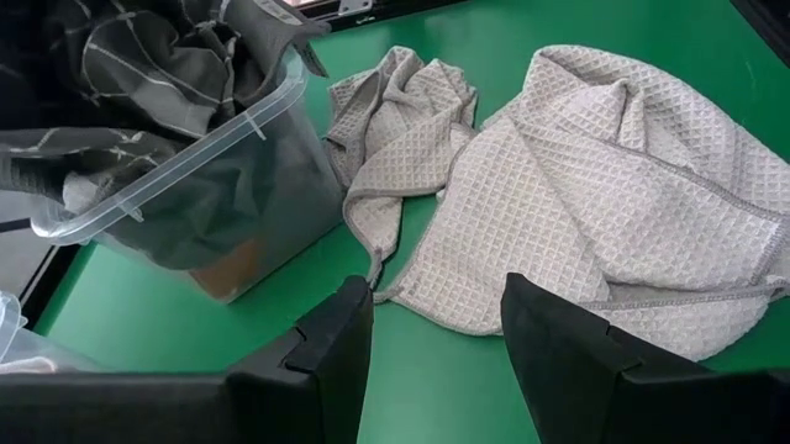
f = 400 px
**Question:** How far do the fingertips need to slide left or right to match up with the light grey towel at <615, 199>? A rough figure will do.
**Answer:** 14 cm to the right

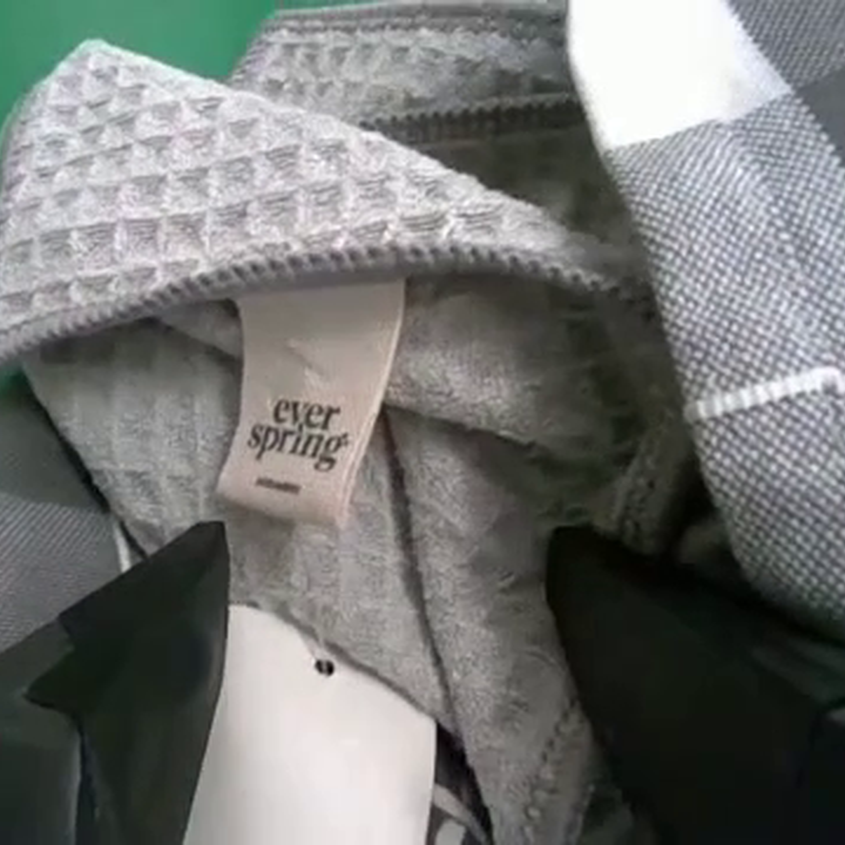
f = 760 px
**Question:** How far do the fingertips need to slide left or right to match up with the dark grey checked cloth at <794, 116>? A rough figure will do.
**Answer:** 4 cm to the right

